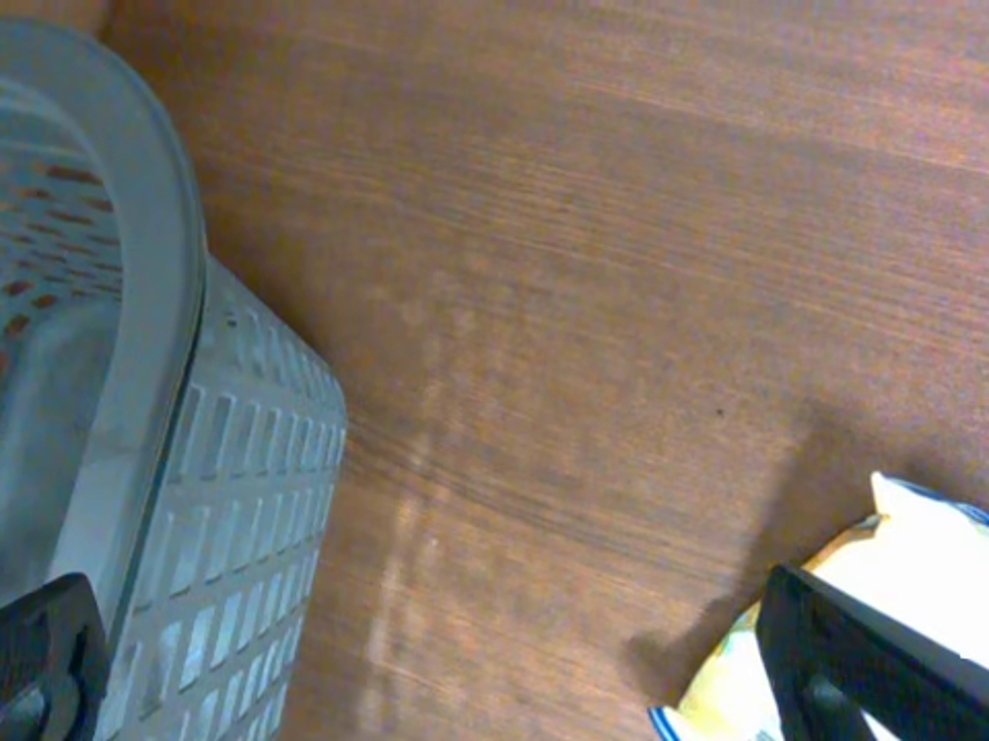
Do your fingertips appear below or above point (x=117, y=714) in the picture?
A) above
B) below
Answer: A) above
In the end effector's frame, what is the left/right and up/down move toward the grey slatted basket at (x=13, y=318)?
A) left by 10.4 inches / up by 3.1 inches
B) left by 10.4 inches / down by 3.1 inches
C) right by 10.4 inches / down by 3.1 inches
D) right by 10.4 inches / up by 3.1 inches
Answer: B) left by 10.4 inches / down by 3.1 inches
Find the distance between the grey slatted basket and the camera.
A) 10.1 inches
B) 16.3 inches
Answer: B) 16.3 inches
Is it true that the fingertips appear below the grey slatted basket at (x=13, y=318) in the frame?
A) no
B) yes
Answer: B) yes
